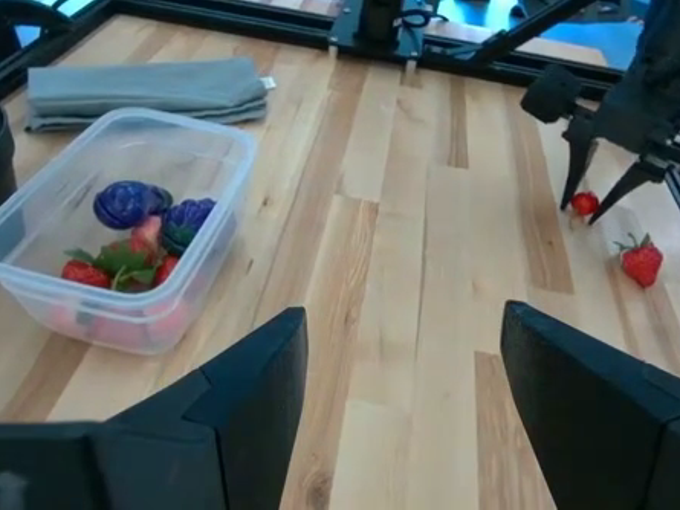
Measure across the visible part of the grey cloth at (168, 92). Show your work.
Physical span ≈ 23.0 cm
Endpoints: (28, 98), (265, 89)
Apparent span = √((265 − 28)² + (98 − 89)²) = 237 px
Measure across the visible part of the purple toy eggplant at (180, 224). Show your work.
Physical span ≈ 4.1 cm
Endpoints: (164, 247), (197, 200)
Apparent span = √((197 − 164)² + (247 − 200)²) = 57 px
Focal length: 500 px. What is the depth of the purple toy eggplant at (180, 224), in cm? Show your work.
Depth = focal length × physical span / apparent span = 500 × 4.1 / 57 = 36.0 cm
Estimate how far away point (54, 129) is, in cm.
48.1
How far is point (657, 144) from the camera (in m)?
0.42
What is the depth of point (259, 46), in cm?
66.8
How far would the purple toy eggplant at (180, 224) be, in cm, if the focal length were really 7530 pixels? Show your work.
Depth = focal length × physical span / apparent span = 7530 × 4.1 / 57 = 541.6 cm
